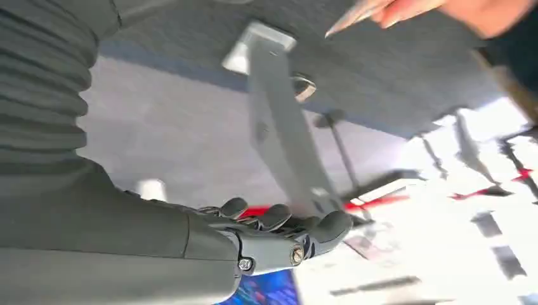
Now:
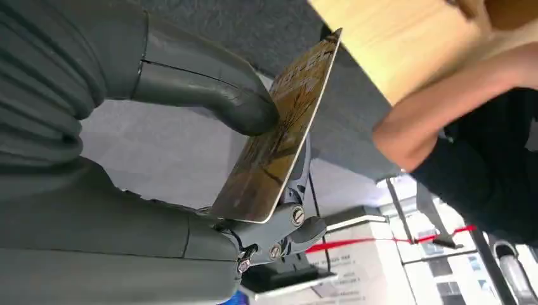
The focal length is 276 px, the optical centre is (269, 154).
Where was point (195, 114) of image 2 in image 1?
[210, 85]
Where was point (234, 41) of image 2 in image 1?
out of view
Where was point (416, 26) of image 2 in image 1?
out of view
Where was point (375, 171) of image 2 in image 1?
[409, 126]
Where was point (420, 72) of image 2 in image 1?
out of view
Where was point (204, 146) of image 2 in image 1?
[225, 121]
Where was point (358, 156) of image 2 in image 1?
[386, 113]
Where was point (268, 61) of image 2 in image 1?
[275, 11]
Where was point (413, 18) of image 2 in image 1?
out of view
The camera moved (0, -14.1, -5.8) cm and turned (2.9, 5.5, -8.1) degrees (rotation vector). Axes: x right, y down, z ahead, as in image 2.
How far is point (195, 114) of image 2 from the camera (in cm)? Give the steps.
Same point in image 1: (210, 85)
Lens distortion: small
With the camera's turn undone = (210, 85) rotated by (-2.9, -5.5, 8.1) degrees = (192, 89)
Shift in y = 89 − 114 = -25 px
Pixels from centre = 89 − 154 = -65 px
Depth = (focal length × move down − pixels from centre × move ahead) ÷ shift = (276 × (-14.1) − (-65) × (-5.8)) ÷ (-25) = (-3891.6 − 377) ÷ (-25) = -4268.6 ÷ (-25) = 170.7 cm
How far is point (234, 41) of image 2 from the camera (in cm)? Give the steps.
Same point in image 1: out of view, so can't triangulate
Estimated depth ≈ 124.5 cm
